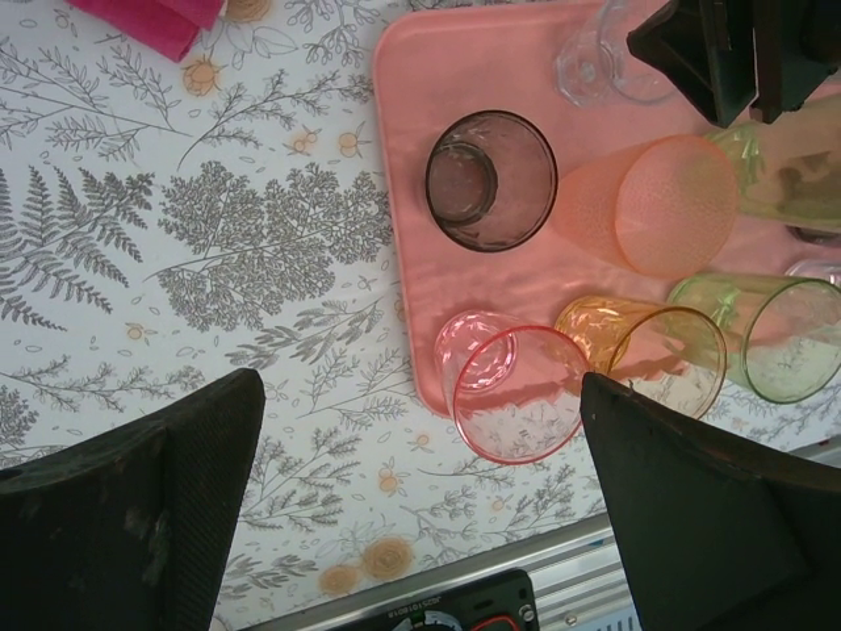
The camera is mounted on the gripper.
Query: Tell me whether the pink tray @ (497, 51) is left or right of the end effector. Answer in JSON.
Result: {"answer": "right"}
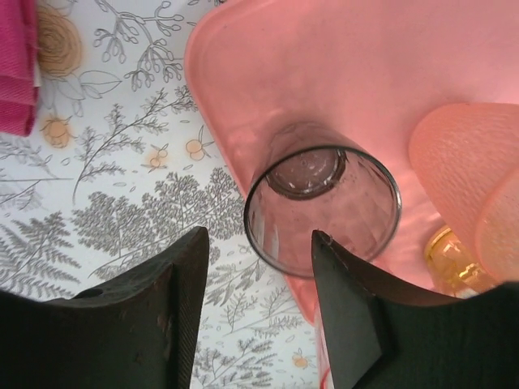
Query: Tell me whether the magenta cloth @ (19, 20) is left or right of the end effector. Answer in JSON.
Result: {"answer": "left"}
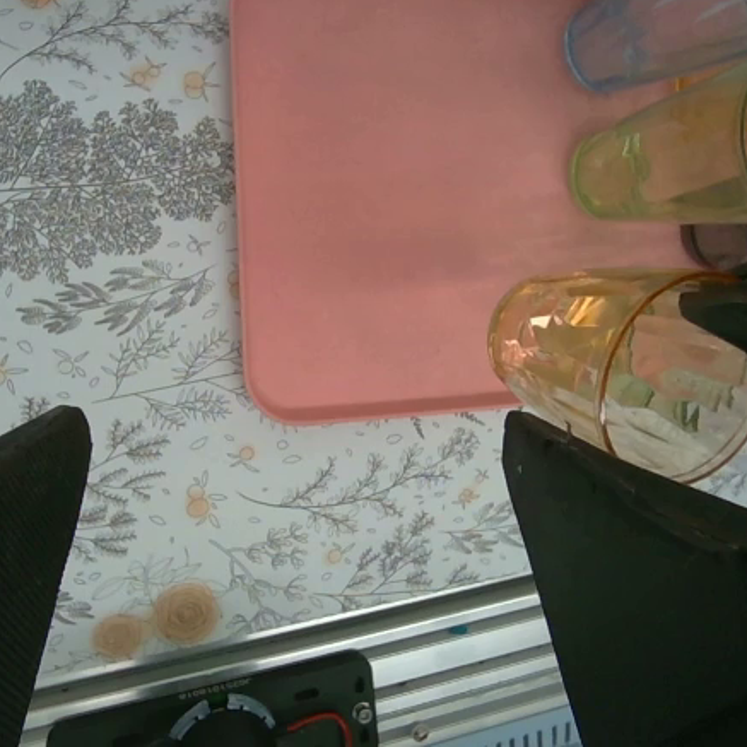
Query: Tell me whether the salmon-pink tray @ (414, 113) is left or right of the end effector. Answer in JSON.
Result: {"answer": "right"}
